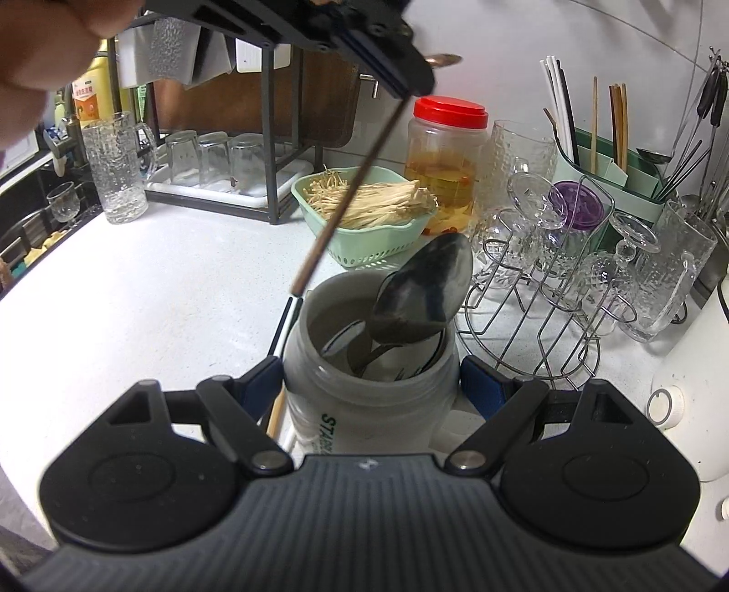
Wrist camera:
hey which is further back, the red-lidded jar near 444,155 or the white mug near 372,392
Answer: the red-lidded jar
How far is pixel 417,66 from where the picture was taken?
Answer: about 123 millimeters
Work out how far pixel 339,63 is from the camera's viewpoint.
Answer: about 366 millimeters
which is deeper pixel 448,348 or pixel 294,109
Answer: pixel 294,109
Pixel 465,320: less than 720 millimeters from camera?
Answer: yes
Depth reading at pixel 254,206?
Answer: about 414 millimeters
